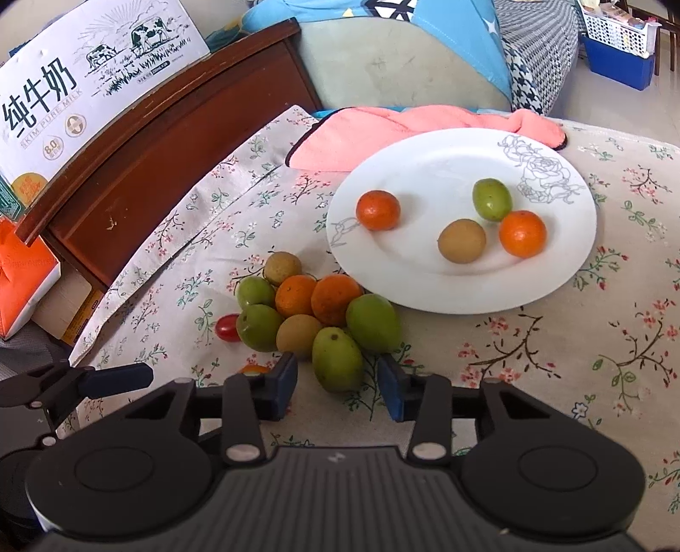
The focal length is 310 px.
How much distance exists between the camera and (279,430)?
16.9 centimetres

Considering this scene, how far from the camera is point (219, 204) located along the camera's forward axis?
0.376 meters

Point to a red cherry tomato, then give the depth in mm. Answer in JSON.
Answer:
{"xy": [227, 328], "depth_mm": 214}

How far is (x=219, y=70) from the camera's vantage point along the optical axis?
327mm

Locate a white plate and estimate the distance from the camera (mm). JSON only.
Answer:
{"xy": [425, 289], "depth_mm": 177}

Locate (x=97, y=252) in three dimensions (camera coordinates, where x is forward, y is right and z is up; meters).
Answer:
(0.313, -0.297, 0.042)

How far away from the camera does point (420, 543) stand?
34 mm

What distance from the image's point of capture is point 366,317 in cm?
16.6

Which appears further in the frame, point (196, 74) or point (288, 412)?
point (196, 74)

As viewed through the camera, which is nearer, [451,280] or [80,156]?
[451,280]

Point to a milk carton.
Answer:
(85, 88)

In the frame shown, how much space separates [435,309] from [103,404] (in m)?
0.313

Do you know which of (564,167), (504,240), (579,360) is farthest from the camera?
(564,167)

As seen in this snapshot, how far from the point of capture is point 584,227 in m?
0.155

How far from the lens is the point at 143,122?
28.8 cm

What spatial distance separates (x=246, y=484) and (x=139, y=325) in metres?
0.317

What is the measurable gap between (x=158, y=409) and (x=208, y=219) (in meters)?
0.335

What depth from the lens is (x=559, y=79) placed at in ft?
1.838

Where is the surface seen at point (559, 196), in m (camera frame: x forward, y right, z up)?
(0.180, 0.162, 0.065)

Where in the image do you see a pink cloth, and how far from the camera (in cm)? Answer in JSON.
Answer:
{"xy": [382, 127], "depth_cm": 29.9}

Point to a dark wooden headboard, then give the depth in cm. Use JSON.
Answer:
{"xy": [169, 140], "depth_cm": 33.2}

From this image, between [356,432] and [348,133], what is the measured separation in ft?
0.960
